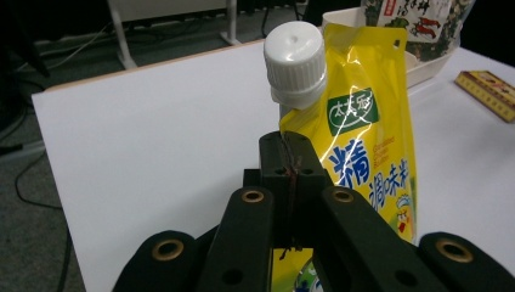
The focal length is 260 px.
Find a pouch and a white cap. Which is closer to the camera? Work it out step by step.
Pouch: pixel (364, 140), depth ≈ 12.9 cm
White cap: pixel (295, 57), depth ≈ 9.4 cm
Depths: 9.4 < 12.9
Answer: white cap
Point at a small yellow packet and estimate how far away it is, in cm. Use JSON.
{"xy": [488, 93], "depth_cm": 42.3}
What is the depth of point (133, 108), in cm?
34.4
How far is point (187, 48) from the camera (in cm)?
187.7
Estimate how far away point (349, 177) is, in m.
0.125
